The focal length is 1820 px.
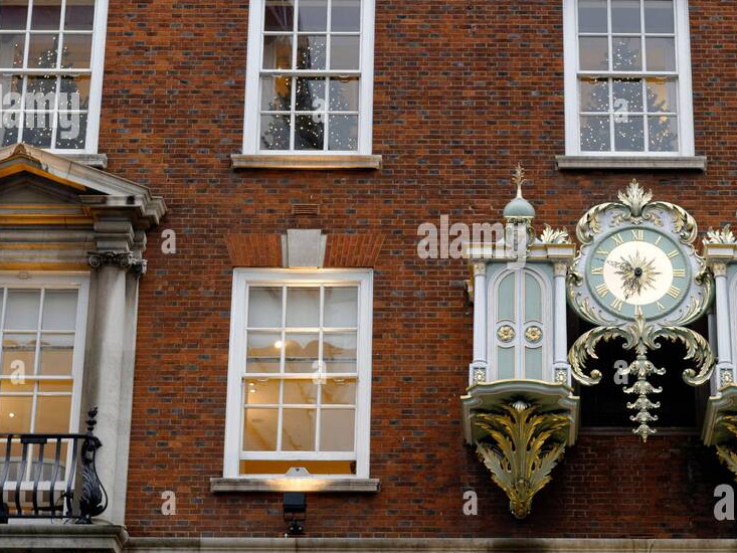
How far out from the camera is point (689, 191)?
1841 cm

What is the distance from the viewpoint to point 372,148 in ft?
61.9

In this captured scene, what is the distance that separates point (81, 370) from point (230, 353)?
4.78ft

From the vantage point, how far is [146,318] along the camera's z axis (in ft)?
60.0

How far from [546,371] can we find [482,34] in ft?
13.9

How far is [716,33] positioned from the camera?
19091mm

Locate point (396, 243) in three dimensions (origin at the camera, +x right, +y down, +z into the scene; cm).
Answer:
(29, -33, 1842)

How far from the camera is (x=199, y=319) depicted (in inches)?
718

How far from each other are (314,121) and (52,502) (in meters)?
4.90

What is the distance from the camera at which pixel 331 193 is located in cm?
1870

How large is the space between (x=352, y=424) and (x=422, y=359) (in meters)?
0.94

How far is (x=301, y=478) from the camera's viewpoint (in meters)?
17.5

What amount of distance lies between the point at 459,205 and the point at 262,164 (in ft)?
6.80

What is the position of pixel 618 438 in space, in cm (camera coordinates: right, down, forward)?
(242, 157, 1752)

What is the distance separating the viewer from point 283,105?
19.3 meters

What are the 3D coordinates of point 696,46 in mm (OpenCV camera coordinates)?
(3453, -2424, 19040)

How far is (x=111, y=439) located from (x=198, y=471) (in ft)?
2.91

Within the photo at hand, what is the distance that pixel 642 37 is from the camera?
63.0 feet
